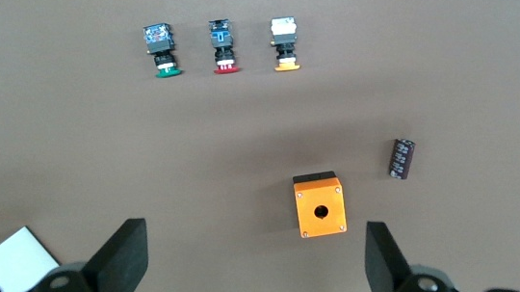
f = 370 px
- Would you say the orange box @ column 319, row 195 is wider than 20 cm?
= no
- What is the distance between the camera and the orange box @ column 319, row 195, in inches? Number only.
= 22.4
